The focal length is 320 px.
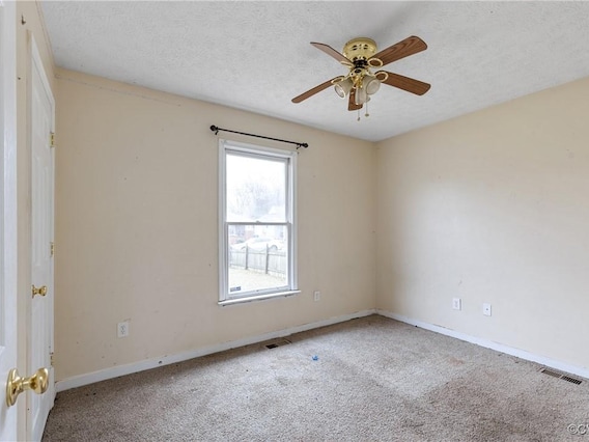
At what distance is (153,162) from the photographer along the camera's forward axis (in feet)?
9.42

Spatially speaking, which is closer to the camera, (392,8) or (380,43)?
(392,8)

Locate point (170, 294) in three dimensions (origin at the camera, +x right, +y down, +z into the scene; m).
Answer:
(-1.12, 0.66, 2.94)

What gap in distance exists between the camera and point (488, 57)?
2.28 metres

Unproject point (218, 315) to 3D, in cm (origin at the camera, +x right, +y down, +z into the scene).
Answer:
(-75, 94, 320)

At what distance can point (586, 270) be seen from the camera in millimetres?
2596

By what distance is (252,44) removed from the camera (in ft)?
7.04

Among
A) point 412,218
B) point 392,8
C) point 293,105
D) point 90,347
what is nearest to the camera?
point 392,8

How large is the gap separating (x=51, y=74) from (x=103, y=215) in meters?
1.06

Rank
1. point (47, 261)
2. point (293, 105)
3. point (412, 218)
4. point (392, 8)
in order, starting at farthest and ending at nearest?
1. point (412, 218)
2. point (293, 105)
3. point (47, 261)
4. point (392, 8)

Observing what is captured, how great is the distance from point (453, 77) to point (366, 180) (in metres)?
2.00

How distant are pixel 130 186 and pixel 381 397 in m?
2.62

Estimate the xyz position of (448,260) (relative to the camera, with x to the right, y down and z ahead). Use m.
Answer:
(1.76, 0.46, 3.62)

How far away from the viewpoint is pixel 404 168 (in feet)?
13.5

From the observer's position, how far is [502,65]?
2396 millimetres

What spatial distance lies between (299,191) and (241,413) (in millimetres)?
2369

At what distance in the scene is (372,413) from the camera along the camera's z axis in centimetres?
215

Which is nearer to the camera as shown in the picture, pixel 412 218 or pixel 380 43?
pixel 380 43

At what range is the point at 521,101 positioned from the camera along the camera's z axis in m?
2.98

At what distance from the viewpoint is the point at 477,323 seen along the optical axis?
3.33 meters

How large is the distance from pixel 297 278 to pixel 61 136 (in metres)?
2.59

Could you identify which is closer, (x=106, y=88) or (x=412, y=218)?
(x=106, y=88)

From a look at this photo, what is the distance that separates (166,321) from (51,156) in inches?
62.8
